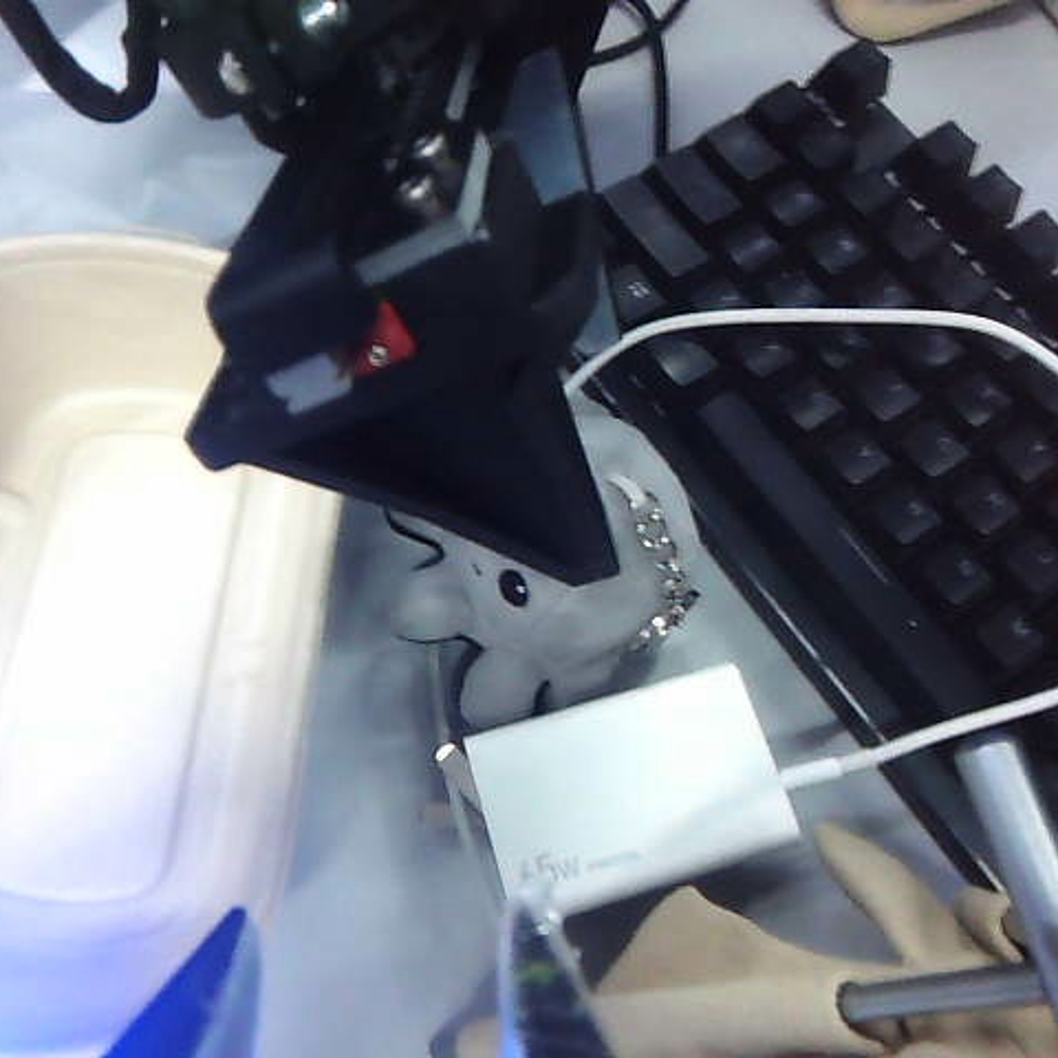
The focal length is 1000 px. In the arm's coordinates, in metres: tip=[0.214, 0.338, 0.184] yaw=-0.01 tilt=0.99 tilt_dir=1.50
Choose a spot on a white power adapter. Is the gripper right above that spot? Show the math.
White power adapter: at (620, 794)
Where the gripper would land: (374, 965)
Gap right in the picture ≈ 0.053 m
Gap up in the picture ≈ 0.035 m
Picture right, in the arm's axes = (cos(yaw), sin(yaw)) = (cos(-0.01), sin(-0.01)) = (1.000, -0.010)
Picture up, in the arm's axes = (-sin(yaw), cos(yaw)) = (0.010, 1.000)
Move = gap right × picture right + gap up × picture up = 0.053 × (1.000, -0.010) + 0.035 × (0.010, 1.000) = (0.053, 0.034) m
Goal = tip + move = (0.214, 0.338) + (0.053, 0.034) = (0.267, 0.372) m
Distance to move = √(0.053² + 0.034²) = 0.063 m
Lined up (within 0.02 m)? 0.063 ≥ 0.02, so no
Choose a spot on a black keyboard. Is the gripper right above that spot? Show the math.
Black keyboard: at (924, 508)
Where the gripper would land: (374, 965)
Gap right in the picture ≈ 0.134 m
Gap up in the picture ≈ 0.109 m
Picture right, in the arm's axes = (cos(yaw), sin(yaw)) = (cos(-0.01), sin(-0.01)) = (1.000, -0.010)
Picture up, in the arm's axes = (-sin(yaw), cos(yaw)) = (0.010, 1.000)
Move = gap right × picture right + gap up × picture up = 0.134 × (1.000, -0.010) + 0.109 × (0.010, 1.000) = (0.135, 0.108) m
Goal = tip + move = (0.214, 0.338) + (0.135, 0.108) = (0.349, 0.446) m
Distance to move = √(0.135² + 0.108²) = 0.173 m
Lined up (within 0.02 m)? 0.173 ≥ 0.02, so no
